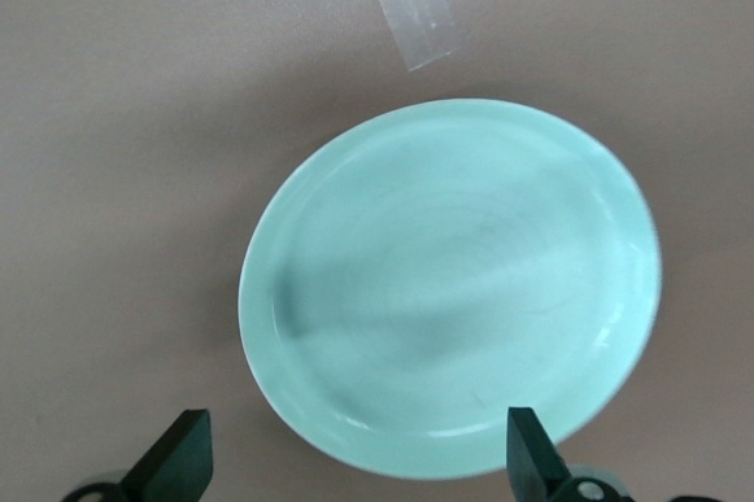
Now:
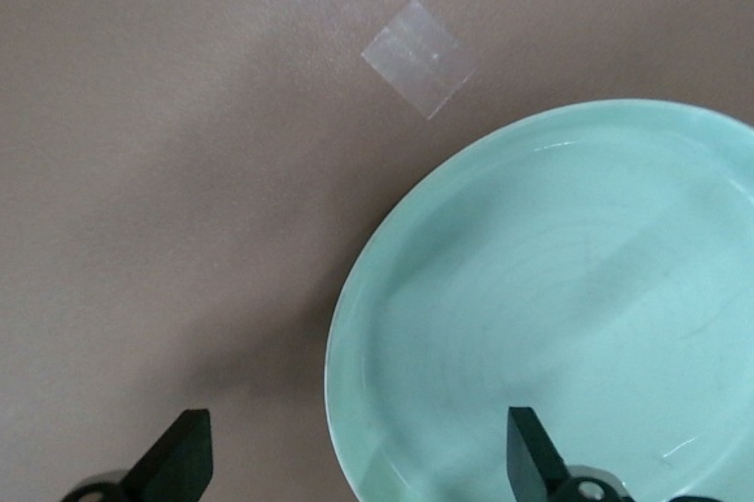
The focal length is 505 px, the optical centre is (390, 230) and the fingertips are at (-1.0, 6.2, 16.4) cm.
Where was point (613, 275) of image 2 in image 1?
[495, 244]
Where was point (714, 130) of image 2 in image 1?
[601, 163]
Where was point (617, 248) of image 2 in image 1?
[505, 224]
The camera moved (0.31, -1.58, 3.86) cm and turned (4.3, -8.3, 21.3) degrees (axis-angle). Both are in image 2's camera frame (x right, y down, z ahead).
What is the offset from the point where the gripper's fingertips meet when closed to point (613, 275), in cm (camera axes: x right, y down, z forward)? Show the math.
Match in image 1: (495, 244)
Lens distortion: small
Corrected for the turn = (495, 244) rotated by (-4.3, 8.3, -21.3) degrees = (578, 228)
Shift in y = 228 - 275 = -47 px
Pixels from centre = 228 - 230 = -2 px
Depth = (focal length × move down - pixels from centre × move ahead) / shift = (505 × (-1.58) - (-2) × 3.86) / (-47) = (-797.9 - (-7.72)) / (-47) = -790.18 / (-47) = 16.8 cm
Right of the camera = (x - centre x) × depth / focal length = (613 - 390) × 16.8 / 505 = 7.4 cm
Down from the camera = (y - centre y) × depth / focal length = (275 - 230) × 16.8 / 505 = 1.5 cm
Offset = (right, down, depth) - fingertips = (7.4, 1.5, 16.8) - (-1.0, 6.2, 16.4) = (8.4, -4.7, 0.4) cm
Is that point where the fingertips would close? no
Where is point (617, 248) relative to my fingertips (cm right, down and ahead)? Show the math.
Match in image 1: (505, 224)
Lens distortion: small
Corrected for the turn = (505, 224) rotated by (-4.3, 8.3, -21.3) degrees = (580, 205)
Shift in y = 205 - 248 = -43 px
Pixels from centre = 205 - 230 = -25 px
Depth = (focal length × move down - pixels from centre × move ahead) / shift = (505 × (-1.58) - (-25) × 3.86) / (-43) = (-797.9 - (-96.5)) / (-43) = -701.4 / (-43) = 16.3 cm
Right of the camera = (x - centre x) × depth / focal length = (617 - 390) × 16.3 / 505 = 7.3 cm
Down from the camera = (y - centre y) × depth / focal length = (248 - 230) × 16.3 / 505 = 0.6 cm
Offset = (right, down, depth) - fingertips = (7.3, 0.6, 16.3) - (-1.0, 6.2, 16.4) = (8.3, -5.6, -0.1) cm
Is that point where the fingertips would close? no
